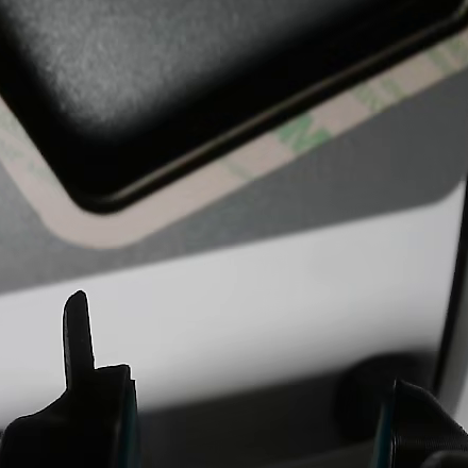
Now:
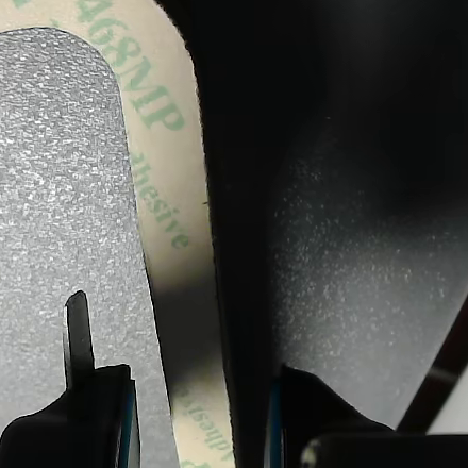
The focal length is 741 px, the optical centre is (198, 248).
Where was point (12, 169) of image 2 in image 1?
out of view
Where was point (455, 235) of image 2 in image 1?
out of view
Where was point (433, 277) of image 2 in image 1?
out of view
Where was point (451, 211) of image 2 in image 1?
out of view
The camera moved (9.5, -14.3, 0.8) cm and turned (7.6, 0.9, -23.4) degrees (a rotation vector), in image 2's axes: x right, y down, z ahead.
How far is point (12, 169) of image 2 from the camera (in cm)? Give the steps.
In image 1: out of view, so can't triangulate
Estimated depth: about 14.4 cm
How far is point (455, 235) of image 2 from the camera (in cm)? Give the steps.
In image 1: out of view, so can't triangulate
Estimated depth: about 14.6 cm
